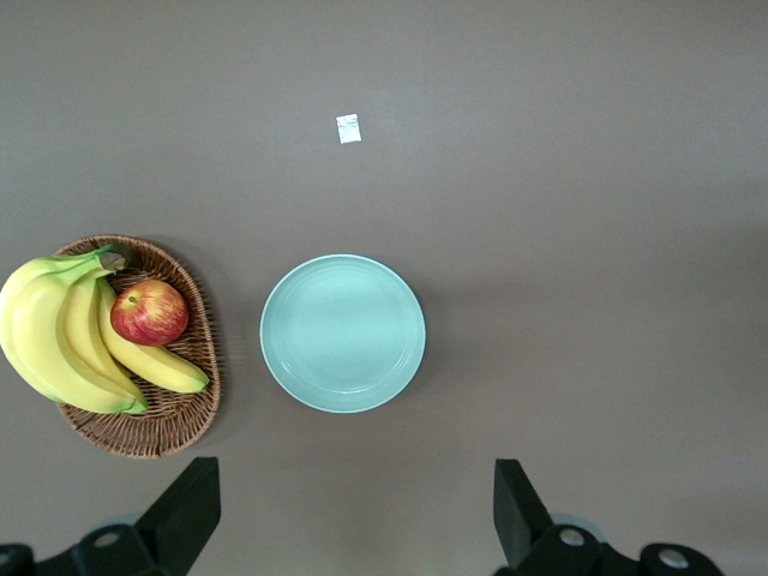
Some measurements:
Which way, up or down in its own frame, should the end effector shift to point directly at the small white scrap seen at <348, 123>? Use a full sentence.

To aim directly at the small white scrap seen at <348, 123>, the end effector must shift, in its own frame, up.

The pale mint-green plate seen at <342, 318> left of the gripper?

Yes.

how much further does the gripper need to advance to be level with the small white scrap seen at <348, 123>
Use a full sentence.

Along the tool axis, the small white scrap seen at <348, 123> sits beyond the tool tip by 38.7 centimetres.

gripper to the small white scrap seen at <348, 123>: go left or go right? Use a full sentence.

With the gripper as reference, the small white scrap seen at <348, 123> sits to the left.

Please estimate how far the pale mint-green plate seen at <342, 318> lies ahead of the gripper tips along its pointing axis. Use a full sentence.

Looking down the gripper's axis, the fingertips are behind the pale mint-green plate seen at <342, 318> by 41.2 centimetres.

